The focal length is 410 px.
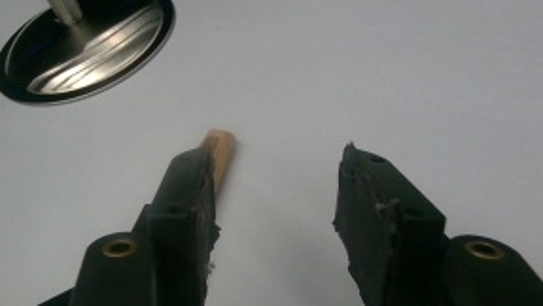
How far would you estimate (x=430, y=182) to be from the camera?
0.636ft

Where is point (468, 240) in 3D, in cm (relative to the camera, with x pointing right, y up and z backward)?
(3.5, -1.6, -7.6)

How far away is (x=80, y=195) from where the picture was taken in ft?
0.708

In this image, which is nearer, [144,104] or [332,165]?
[332,165]

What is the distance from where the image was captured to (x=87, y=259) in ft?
0.216

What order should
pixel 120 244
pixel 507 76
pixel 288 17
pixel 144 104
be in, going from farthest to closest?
pixel 288 17 > pixel 144 104 > pixel 507 76 > pixel 120 244

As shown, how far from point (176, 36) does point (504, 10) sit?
0.210m

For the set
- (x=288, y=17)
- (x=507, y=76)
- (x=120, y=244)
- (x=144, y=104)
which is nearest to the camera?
(x=120, y=244)

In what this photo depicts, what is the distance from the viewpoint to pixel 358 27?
0.271 m

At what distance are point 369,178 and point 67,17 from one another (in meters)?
0.281

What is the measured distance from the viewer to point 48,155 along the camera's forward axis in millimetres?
238

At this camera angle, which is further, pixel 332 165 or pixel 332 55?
pixel 332 55

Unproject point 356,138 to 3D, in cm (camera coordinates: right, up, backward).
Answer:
(4.3, 0.7, -21.5)

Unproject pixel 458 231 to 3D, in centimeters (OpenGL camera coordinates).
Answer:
(7.8, -3.3, -17.8)

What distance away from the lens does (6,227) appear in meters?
0.209

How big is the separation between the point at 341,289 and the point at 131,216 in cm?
10.8

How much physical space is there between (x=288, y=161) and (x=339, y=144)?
0.028 m

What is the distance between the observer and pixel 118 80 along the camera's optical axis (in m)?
0.269

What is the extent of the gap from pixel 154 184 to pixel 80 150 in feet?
0.198

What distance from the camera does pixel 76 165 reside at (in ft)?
0.755

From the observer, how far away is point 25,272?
0.190 m

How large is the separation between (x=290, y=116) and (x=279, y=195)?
2.05 inches
